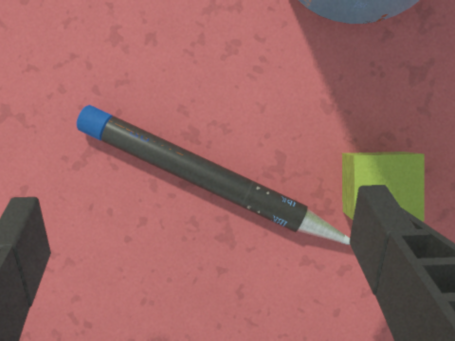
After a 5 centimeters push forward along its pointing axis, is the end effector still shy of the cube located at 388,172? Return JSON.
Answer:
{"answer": false}
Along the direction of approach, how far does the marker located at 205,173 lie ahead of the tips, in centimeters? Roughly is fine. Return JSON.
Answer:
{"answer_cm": 5}
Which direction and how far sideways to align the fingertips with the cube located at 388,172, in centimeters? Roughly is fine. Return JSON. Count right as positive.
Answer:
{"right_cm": 7}
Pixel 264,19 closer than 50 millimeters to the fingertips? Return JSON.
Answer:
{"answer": false}
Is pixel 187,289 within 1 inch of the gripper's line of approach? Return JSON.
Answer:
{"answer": false}
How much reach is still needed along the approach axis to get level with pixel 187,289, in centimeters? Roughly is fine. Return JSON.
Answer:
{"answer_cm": 4}
